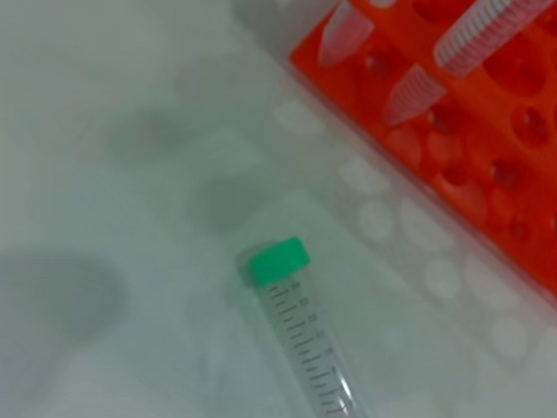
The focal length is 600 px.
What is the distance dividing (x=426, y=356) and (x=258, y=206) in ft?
0.28

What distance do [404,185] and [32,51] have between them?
0.496 ft

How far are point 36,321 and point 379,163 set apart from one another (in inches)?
5.66

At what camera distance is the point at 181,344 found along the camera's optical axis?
0.664 feet

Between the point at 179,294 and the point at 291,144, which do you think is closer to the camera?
the point at 179,294

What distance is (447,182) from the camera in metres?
0.25

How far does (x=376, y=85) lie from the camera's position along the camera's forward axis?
0.25m

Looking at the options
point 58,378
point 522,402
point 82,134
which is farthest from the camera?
point 522,402

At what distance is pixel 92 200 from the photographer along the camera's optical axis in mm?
206

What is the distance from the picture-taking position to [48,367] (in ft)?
0.61

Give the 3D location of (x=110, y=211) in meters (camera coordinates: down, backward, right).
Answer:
(0.001, -0.207, -0.058)

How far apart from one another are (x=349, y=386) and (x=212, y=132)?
0.10m

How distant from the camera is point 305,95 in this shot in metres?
0.25

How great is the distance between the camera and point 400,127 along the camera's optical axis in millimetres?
249

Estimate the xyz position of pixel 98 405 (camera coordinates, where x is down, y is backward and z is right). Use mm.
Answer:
(62, -188, -56)

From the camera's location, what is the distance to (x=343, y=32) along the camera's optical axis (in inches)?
8.78

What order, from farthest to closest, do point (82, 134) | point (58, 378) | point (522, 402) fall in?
point (522, 402), point (82, 134), point (58, 378)

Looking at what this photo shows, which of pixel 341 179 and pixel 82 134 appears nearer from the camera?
pixel 82 134

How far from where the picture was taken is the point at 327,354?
200mm

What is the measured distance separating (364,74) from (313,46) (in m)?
0.03

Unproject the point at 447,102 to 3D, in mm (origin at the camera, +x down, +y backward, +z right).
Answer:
(-44, -258, 70)

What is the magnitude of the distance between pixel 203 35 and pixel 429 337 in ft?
0.48
